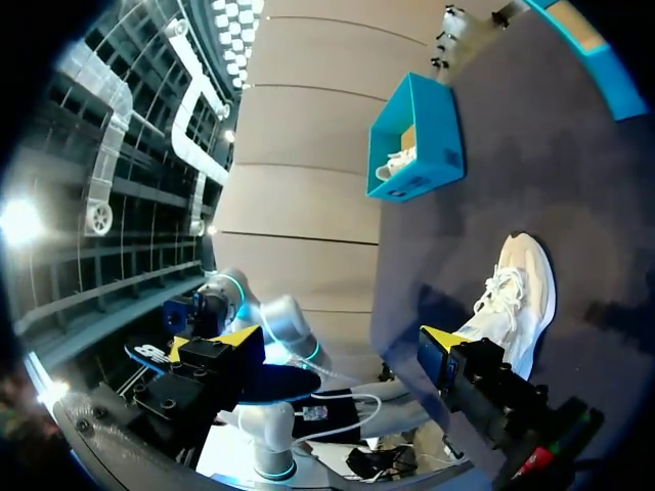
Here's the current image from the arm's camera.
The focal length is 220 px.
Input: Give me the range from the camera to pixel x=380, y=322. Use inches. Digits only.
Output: 36.1
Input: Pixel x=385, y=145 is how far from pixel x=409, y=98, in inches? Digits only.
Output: 10.4
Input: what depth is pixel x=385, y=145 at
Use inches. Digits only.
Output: 30.7
